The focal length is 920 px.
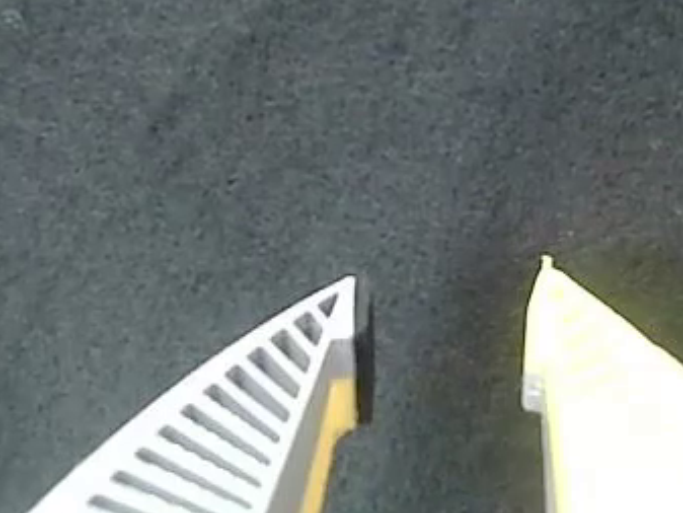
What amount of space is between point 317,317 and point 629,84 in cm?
6.1

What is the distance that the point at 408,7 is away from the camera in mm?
146

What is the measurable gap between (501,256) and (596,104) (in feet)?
0.091

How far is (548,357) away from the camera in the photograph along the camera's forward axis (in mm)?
110

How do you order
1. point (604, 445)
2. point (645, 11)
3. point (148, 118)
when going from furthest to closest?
point (148, 118)
point (645, 11)
point (604, 445)

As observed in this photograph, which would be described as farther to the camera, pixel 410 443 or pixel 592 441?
pixel 410 443

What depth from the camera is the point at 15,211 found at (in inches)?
6.54

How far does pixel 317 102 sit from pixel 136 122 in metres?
0.032

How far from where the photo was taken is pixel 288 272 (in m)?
0.153

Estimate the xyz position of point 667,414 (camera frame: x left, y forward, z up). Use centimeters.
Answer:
(-3.4, 9.7, -1.7)

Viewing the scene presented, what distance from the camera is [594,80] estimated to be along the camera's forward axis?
0.138 metres

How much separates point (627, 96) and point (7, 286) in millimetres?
110

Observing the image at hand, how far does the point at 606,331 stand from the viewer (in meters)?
0.114

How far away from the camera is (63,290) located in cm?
16.4

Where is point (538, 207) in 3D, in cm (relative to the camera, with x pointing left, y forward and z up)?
(-3.0, 14.1, 0.7)

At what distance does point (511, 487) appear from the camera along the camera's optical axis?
0.143 meters

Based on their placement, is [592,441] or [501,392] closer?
[592,441]

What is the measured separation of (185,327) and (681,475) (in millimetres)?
91

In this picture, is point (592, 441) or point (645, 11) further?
point (645, 11)

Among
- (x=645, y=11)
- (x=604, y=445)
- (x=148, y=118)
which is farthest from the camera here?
(x=148, y=118)

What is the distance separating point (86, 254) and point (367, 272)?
50mm

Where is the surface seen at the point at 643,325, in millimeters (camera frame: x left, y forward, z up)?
(-45, 138, -10)

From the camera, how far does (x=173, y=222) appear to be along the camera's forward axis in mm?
158
